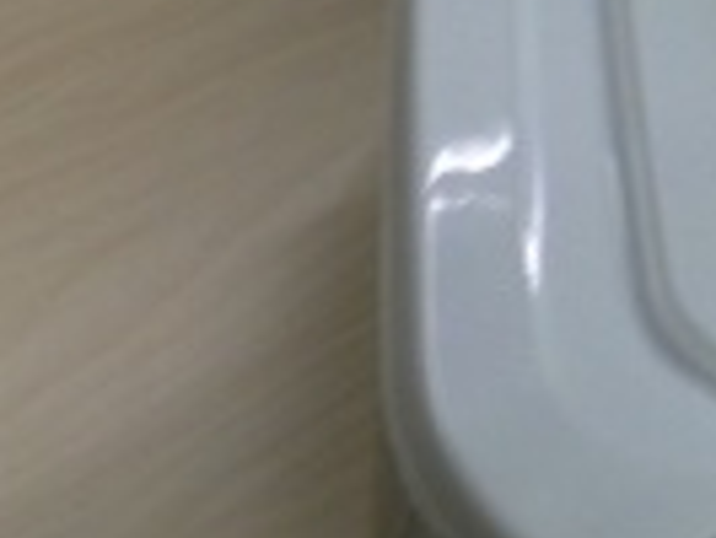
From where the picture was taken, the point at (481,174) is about 7.6 inches away.
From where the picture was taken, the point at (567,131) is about 8.1 inches away.
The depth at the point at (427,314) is 6.9 inches.
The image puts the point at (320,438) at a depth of 11.9 inches.
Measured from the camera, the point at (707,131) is 8.5 inches away.
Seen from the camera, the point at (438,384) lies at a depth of 6.7 inches.
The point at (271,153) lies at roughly 13.8 inches from the camera.
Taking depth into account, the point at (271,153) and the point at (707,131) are 6.3 inches apart.
